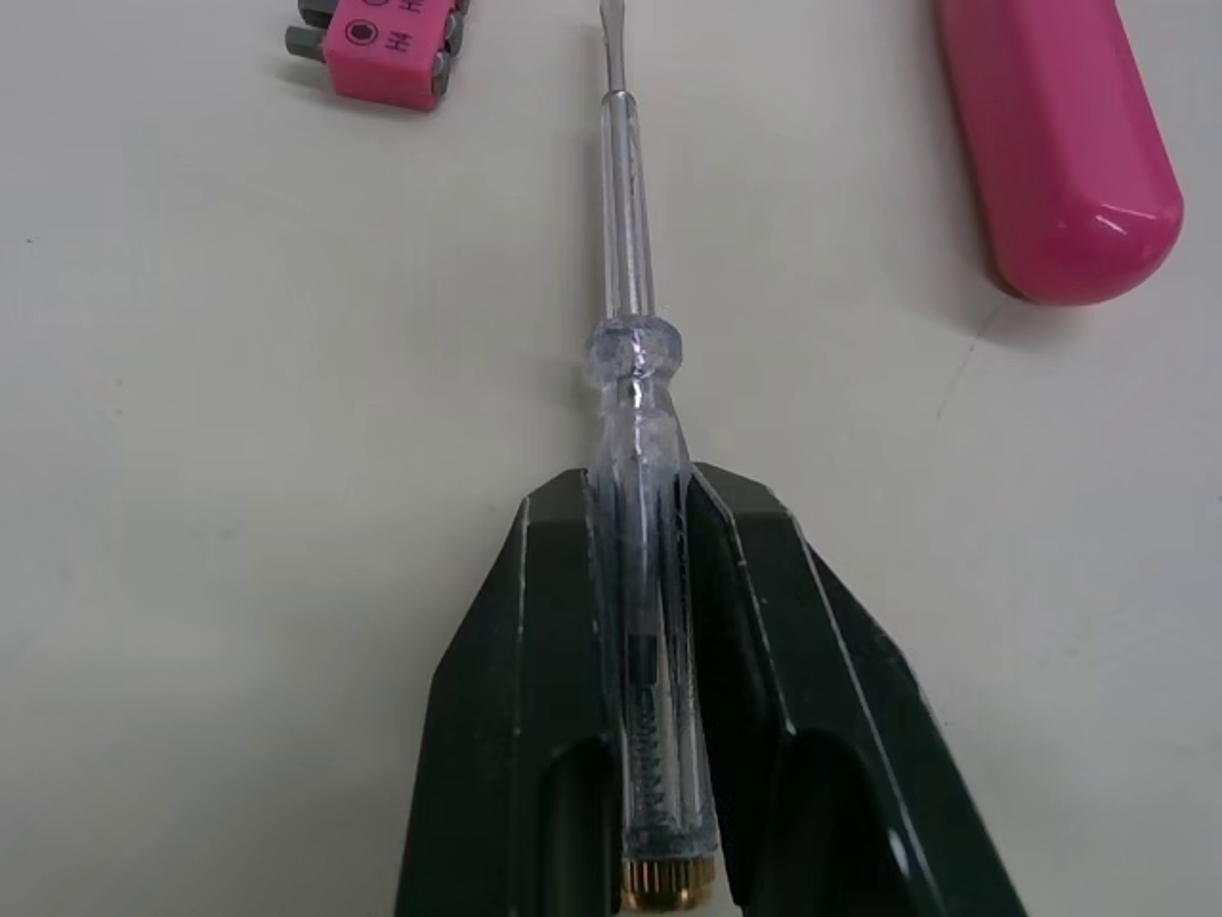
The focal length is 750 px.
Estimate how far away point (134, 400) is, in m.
0.11
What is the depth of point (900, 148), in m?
0.12
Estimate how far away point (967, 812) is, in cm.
5.4
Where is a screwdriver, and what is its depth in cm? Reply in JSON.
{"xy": [642, 467], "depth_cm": 9.3}
